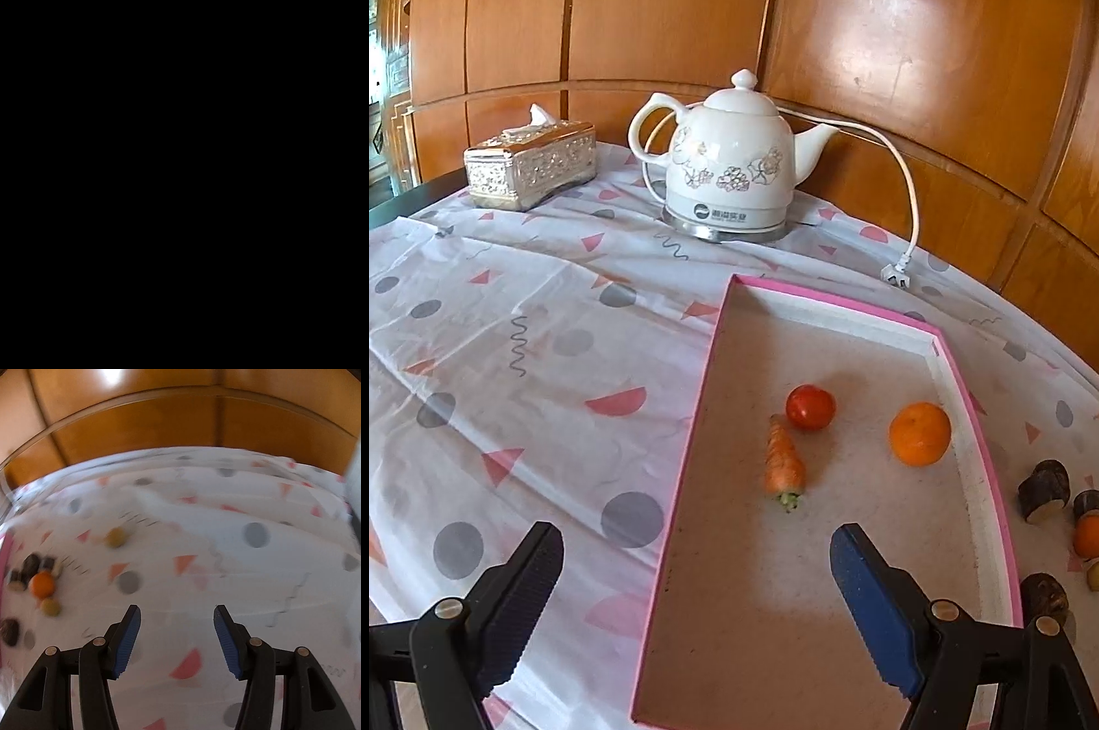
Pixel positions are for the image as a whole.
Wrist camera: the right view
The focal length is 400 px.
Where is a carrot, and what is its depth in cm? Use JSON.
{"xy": [785, 463], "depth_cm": 19.7}
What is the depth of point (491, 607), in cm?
6.9
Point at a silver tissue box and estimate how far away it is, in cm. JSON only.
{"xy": [531, 163], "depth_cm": 40.2}
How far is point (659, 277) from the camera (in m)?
0.33
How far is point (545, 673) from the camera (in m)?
0.14
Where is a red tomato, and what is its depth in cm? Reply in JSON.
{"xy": [811, 407], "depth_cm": 22.2}
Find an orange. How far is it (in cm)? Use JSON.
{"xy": [920, 434], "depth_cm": 20.6}
